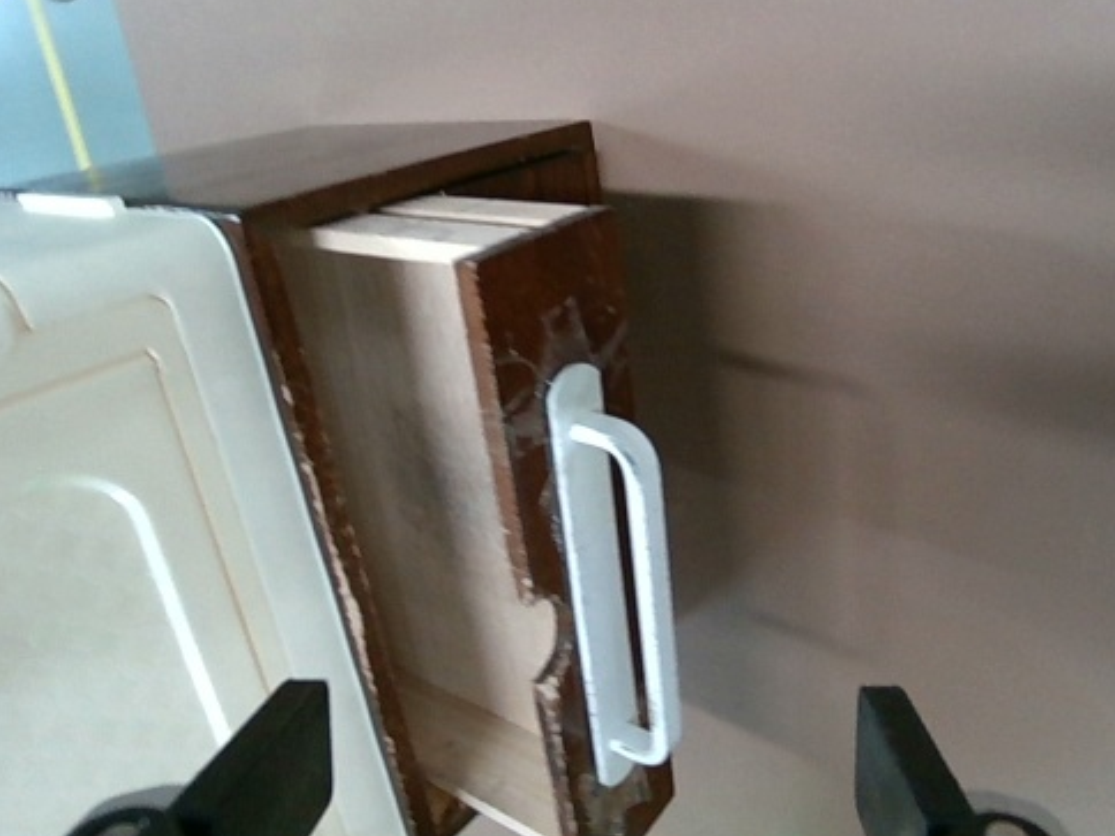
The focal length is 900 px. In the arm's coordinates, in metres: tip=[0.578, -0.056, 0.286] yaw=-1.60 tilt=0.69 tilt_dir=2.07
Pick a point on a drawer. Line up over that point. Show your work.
Drawer: pixel (459, 540)
Spot straight below the gripper: (1020, 226)
Offset right in the image ≈ -0.202 m
Offset up in the image ≈ -0.161 m
Image right, in the arm's axes = (cos(yaw), sin(yaw)) = (cos(-1.60), sin(-1.60)) = (-0.029, -1.000)
Image up, in the arm's axes = (-sin(yaw), cos(yaw)) = (1.000, -0.029)
Move = offset right * image right + offset up * image up = -0.202 * (-0.029, -1.000) + (-0.161) * (1.000, -0.029) = (-0.155, 0.207) m
Target = tip + move = (0.578, -0.056) + (-0.155, 0.207) = (0.423, 0.151) m
Distance to move = sqrt((-0.155)^2 + 0.207^2) = 0.259 m
Already lined up (within 0.02 m)? 0.259 >= 0.02, so no
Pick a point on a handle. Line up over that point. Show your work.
Handle: pixel (611, 599)
Spot straight below the gripper: (1020, 226)
Offset right in the image ≈ -0.102 m
Offset up in the image ≈ -0.143 m
Image right, in the arm's axes = (cos(yaw), sin(yaw)) = (cos(-1.60), sin(-1.60)) = (-0.029, -1.000)
Image up, in the arm's axes = (-sin(yaw), cos(yaw)) = (1.000, -0.029)
Move = offset right * image right + offset up * image up = -0.102 * (-0.029, -1.000) + (-0.143) * (1.000, -0.029) = (-0.140, 0.106) m
Target = tip + move = (0.578, -0.056) + (-0.140, 0.106) = (0.438, 0.050) m
Distance to move = sqrt((-0.140)^2 + 0.106^2) = 0.176 m
Already lined up (within 0.02 m)? 0.176 >= 0.02, so no
